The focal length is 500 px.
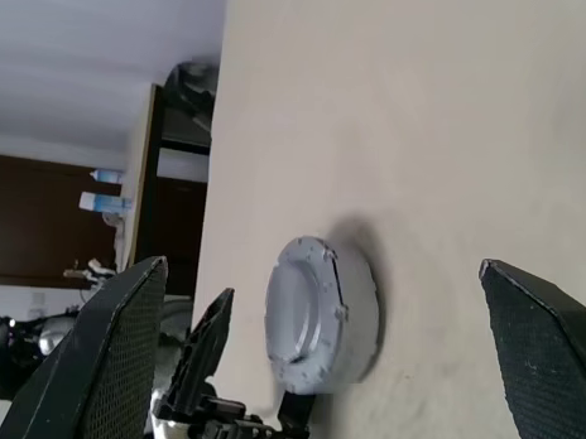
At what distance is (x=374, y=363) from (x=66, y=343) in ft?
0.726

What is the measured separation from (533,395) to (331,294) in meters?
0.184

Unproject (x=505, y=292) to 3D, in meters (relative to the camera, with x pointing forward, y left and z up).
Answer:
(0.094, -0.039, -0.013)

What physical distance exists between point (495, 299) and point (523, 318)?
12mm

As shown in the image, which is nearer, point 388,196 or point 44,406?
point 44,406

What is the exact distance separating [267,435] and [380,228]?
5.43 inches

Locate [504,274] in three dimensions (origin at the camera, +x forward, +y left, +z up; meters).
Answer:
(0.095, -0.039, -0.010)

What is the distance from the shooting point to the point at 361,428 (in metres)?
0.274

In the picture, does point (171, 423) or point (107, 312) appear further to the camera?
point (171, 423)

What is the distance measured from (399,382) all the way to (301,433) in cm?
10.0

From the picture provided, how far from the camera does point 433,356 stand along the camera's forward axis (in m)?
0.229

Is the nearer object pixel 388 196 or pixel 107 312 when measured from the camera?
pixel 107 312

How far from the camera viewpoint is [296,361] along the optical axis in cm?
28.3

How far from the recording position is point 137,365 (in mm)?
82

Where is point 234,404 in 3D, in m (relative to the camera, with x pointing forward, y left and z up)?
(0.324, 0.038, -0.119)

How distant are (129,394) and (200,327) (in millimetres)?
205

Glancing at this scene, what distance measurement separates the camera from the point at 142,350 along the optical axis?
8.6cm

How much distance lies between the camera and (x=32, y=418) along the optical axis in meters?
0.061

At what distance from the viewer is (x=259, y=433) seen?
29.0 cm

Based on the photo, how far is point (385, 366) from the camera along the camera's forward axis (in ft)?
0.855

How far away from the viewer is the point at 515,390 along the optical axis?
0.092 meters
